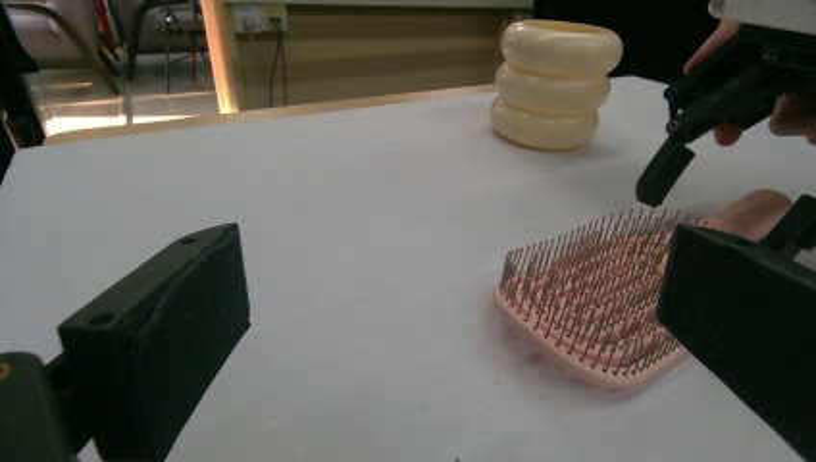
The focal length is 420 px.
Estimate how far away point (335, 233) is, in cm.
26.1
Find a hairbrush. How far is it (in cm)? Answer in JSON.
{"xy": [576, 293], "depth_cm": 21.3}
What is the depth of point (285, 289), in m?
0.215
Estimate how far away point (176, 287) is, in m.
0.066
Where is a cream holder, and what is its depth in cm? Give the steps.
Pixel: (562, 54)
Edges: (495, 75), (607, 94)
Apparent span = sqrt((607 - 495)**2 + (94 - 75)**2) = 114 px
Physical span ~ 9.9 cm
Distance = focal length * physical span / apparent span = 420 * 9.9 / 114 = 36.5 cm
